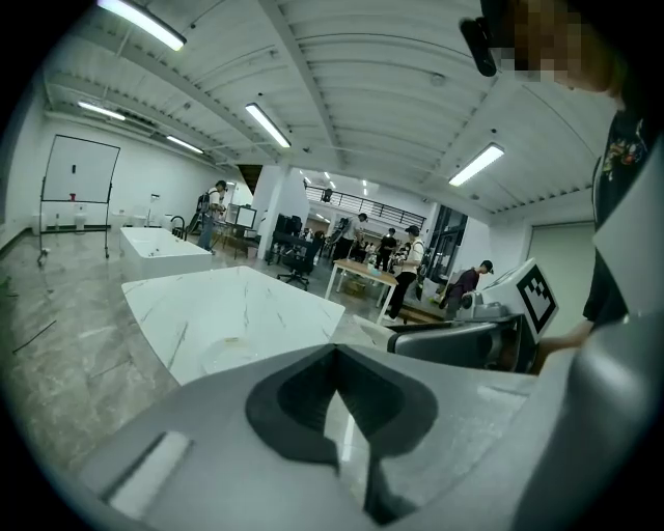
<question>Tell me whether the spot at <369, 122> is closer to the camera than the spot at <264, 242>. Return JSON.</question>
<answer>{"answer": true}</answer>
<question>Tell me whether the spot at <384, 318> is closer to the camera than the spot at <289, 150>. Return JSON.</question>
<answer>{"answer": true}</answer>
<question>Tell me whether the spot at <312, 130> is closer to the camera than the spot at <450, 188>. Return JSON.</question>
<answer>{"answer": true}</answer>
<question>What's the depth of the spot at <242, 221> in this frame, in centimetres? Return JSON.</question>
<answer>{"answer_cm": 326}</answer>
<question>If I drew a straight line from the spot at <264, 242> to the spot at <242, 221>, how long would it be, in centimetres? Return JSON.</question>
<answer>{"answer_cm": 88}</answer>
